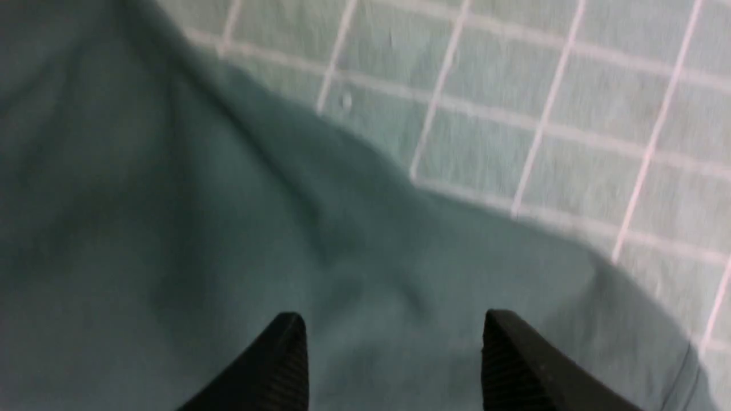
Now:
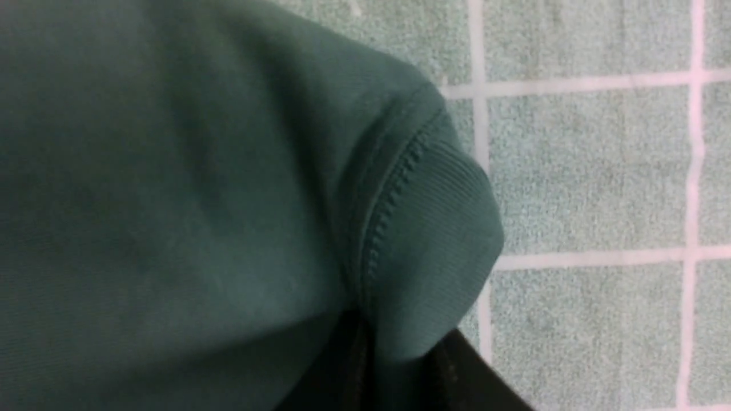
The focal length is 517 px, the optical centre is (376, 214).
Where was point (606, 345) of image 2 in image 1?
out of view
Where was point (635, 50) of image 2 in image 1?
out of view
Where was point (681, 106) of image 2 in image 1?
out of view
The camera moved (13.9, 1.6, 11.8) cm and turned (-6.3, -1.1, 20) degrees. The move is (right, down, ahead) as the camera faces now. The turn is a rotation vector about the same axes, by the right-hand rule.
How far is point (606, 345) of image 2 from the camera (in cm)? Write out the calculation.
Same point in image 1: out of view, so can't triangulate
Estimated depth ≈ 12.5 cm
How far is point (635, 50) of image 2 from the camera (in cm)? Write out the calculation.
Same point in image 1: out of view, so can't triangulate
Estimated depth ≈ 11.3 cm
